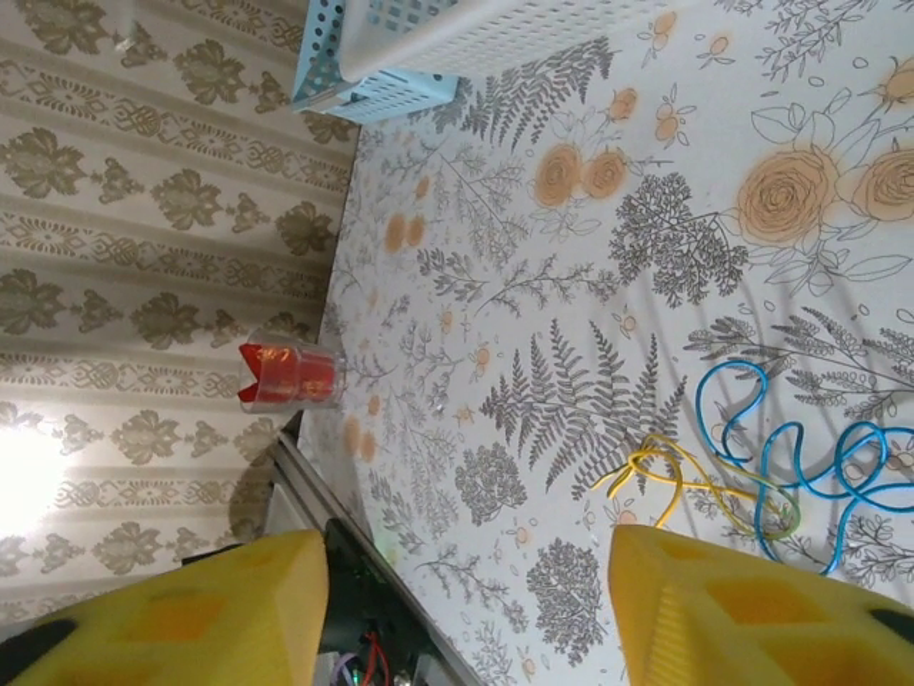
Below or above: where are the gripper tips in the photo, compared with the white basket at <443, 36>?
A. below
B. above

A

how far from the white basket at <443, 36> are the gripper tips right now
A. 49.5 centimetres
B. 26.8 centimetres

B

